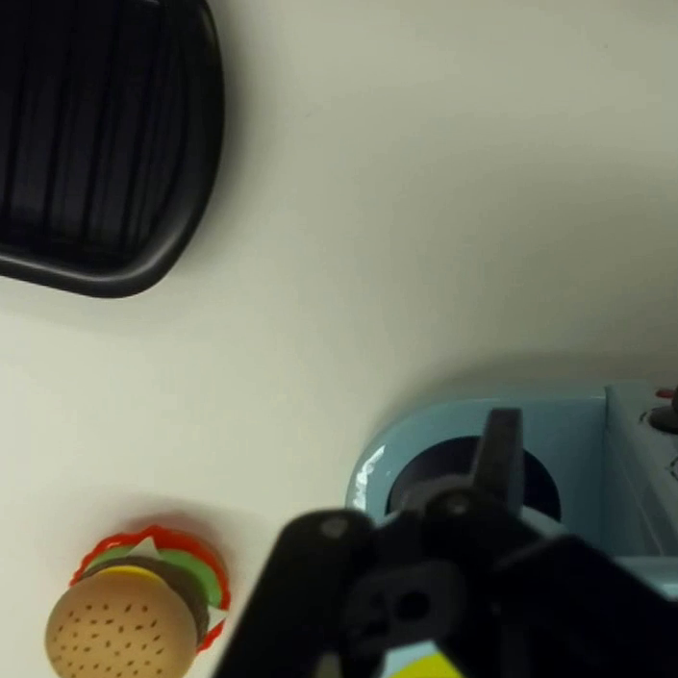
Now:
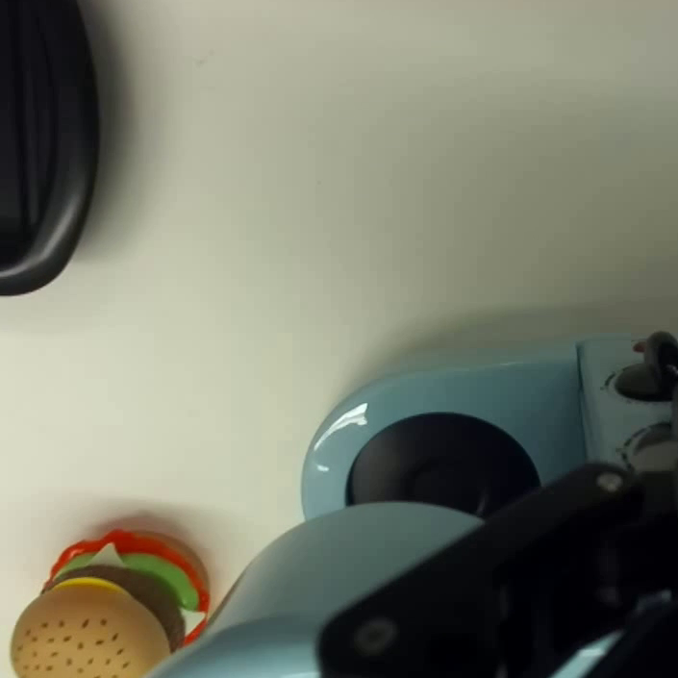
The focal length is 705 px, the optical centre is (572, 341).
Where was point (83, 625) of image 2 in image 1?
[125, 609]
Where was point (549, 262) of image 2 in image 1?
[583, 315]
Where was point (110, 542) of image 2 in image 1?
[148, 536]
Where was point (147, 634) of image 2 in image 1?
[181, 624]
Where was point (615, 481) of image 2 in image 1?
on the gripper
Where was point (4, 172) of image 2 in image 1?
[115, 189]
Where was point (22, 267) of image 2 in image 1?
[124, 275]
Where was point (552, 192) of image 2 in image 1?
[593, 257]
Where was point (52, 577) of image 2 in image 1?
[84, 567]
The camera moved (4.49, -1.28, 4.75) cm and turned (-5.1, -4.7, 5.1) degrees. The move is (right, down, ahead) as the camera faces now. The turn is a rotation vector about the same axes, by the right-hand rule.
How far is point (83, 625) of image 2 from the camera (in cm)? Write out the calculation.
Same point in image 1: (125, 609)
Lens distortion: small
With the camera's turn undone = (125, 609) rotated by (5.1, 4.7, -5.1) degrees = (235, 562)
Parallax in x = 235 - 83 = 152 px
Pixels from centre = 235 - 572 = -337 px
Depth = (focal length * move right - pixels from centre * move ahead) / parallax = (705 * 4.49 - (-337) * 4.75) / 152 = (3165.45 - (-1600.75)) / 152 = 4766.2 / 152 = 31.4 cm
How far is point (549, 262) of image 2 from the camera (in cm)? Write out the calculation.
Same point in image 1: (583, 315)
Lens distortion: small
With the camera's turn undone = (583, 315) rotated by (5.1, 4.7, -5.1) degrees = (636, 248)
Parallax in x = 636 - 549 = 87 px
Pixels from centre = 636 - 572 = 64 px
Depth = (focal length * move right - pixels from centre * move ahead) / parallax = (705 * 4.49 - 64 * 4.75) / 87 = (3165.45 - 304) / 87 = 2861.45 / 87 = 32.9 cm
